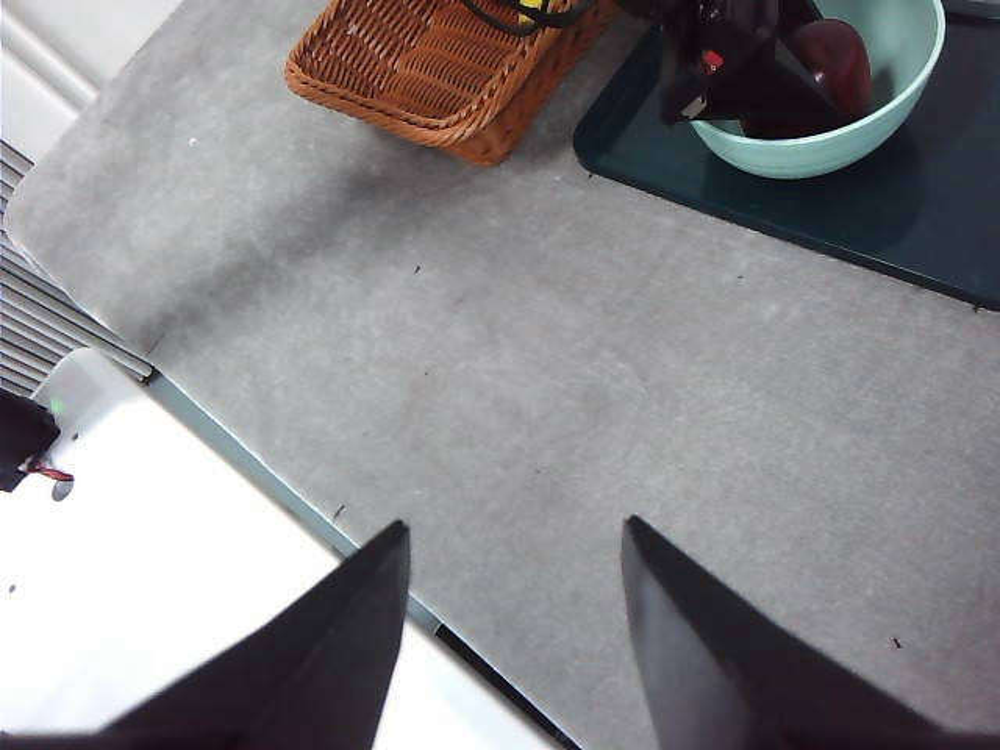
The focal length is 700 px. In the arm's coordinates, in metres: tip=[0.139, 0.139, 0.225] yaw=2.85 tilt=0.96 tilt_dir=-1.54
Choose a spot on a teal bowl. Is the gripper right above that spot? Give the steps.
Teal bowl: pixel (900, 32)
Going straight down, the gripper lands at: (717, 678)
Gap right in the image ~ 0.130 m
Gap up in the image ~ 0.276 m
Image right, in the arm's axes = (cos(yaw), sin(yaw)) = (cos(2.85), sin(2.85)) = (-0.958, 0.287)
Image up, in the arm's axes = (-sin(yaw), cos(yaw)) = (-0.287, -0.958)
Move = gap right * image right + gap up * image up = 0.130 * (-0.958, 0.287) + 0.276 * (-0.287, -0.958) = (-0.204, -0.227) m
Goal = tip + move = (0.139, 0.139) + (-0.204, -0.227) = (-0.065, -0.088) m
Length of the move = sqrt((-0.204)**2 + (-0.227)**2) = 0.305 m
Lined up (within 0.02 m)? 0.305 >= 0.02, so no
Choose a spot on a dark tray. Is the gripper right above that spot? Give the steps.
Dark tray: pixel (911, 211)
Going straight down, the gripper lands at: (717, 678)
Gap right in the image ~ 0.118 m
Gap up in the image ~ 0.201 m
Image right, in the arm's axes = (cos(yaw), sin(yaw)) = (cos(2.85), sin(2.85)) = (-0.958, 0.287)
Image up, in the arm's axes = (-sin(yaw), cos(yaw)) = (-0.287, -0.958)
Move = gap right * image right + gap up * image up = 0.118 * (-0.958, 0.287) + 0.201 * (-0.287, -0.958) = (-0.171, -0.159) m
Goal = tip + move = (0.139, 0.139) + (-0.171, -0.159) = (-0.032, -0.020) m
Length of the move = sqrt((-0.171)**2 + (-0.159)**2) = 0.233 m
Lined up (within 0.02 m)? 0.233 >= 0.02, so no
